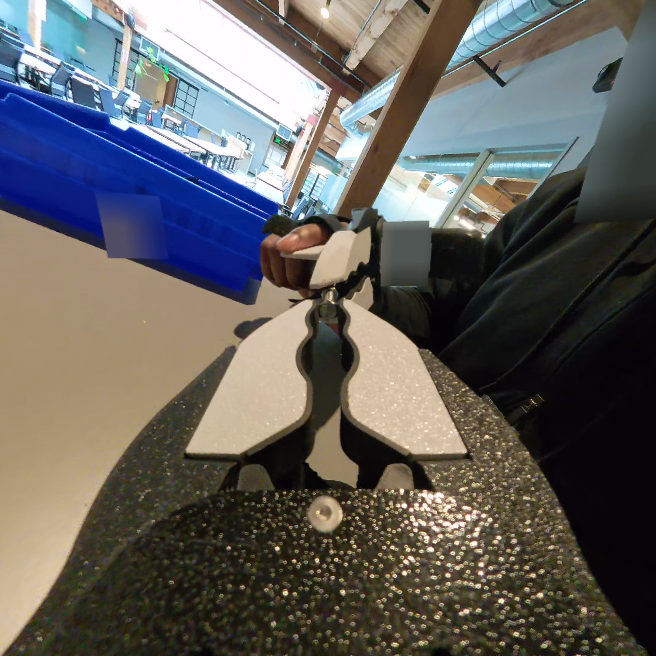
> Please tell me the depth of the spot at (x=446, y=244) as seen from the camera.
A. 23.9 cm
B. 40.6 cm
A
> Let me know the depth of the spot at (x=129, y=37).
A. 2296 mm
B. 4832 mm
B
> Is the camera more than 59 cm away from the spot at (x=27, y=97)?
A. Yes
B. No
B
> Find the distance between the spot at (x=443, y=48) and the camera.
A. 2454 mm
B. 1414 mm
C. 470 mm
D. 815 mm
B
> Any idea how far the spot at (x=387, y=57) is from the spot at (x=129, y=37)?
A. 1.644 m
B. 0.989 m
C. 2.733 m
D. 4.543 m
D
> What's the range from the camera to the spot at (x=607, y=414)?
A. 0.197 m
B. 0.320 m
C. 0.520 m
A
